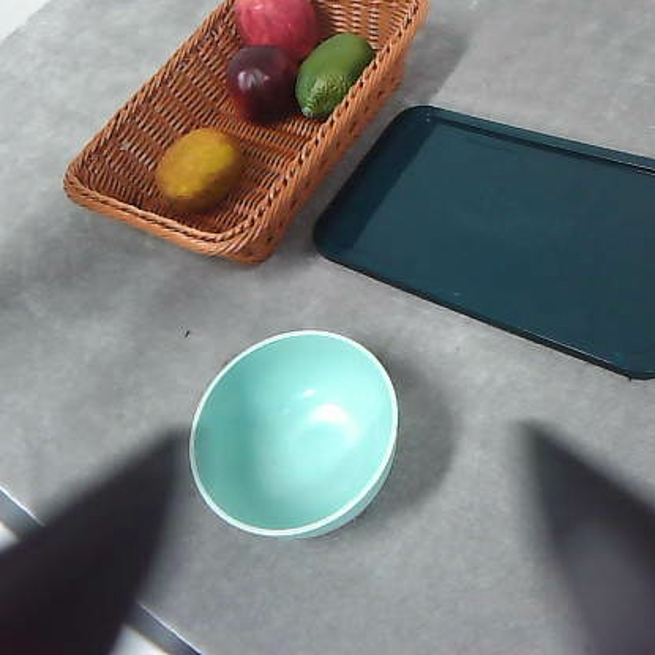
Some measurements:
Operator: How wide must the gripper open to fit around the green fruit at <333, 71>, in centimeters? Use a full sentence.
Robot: In reality, the green fruit at <333, 71> is 4.3 cm wide.
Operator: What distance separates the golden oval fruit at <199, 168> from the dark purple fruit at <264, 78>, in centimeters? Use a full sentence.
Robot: From the golden oval fruit at <199, 168> to the dark purple fruit at <264, 78> it is 9.5 cm.
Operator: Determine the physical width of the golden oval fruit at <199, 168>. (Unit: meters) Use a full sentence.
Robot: The golden oval fruit at <199, 168> measures 0.072 m across.
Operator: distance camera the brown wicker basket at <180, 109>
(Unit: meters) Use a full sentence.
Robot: The brown wicker basket at <180, 109> sits 0.621 m from the camera.
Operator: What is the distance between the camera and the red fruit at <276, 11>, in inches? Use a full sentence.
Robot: The red fruit at <276, 11> sits 23.5 in from the camera.
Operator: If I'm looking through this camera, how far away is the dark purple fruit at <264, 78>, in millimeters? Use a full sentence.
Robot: From the viewpoint of this photo, the dark purple fruit at <264, 78> is 569 mm away.
